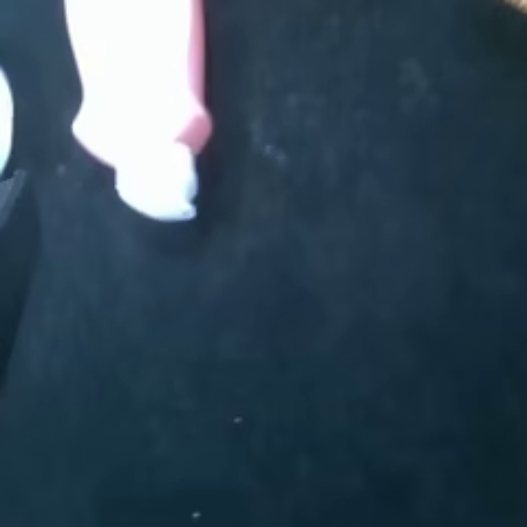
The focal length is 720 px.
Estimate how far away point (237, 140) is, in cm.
27.5
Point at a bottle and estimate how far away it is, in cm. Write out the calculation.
Location: (142, 126)
Opposite edges: (83, 79), (202, 71)
Span in the image = sqrt((202 - 83)^2 + (79 - 71)^2) = 119 px
True span ≈ 4.6 cm
Depth = focal length * true span / span in the image = 720 * 4.6 / 119 = 27.8 cm
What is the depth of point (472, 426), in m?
0.223
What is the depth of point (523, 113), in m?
0.254
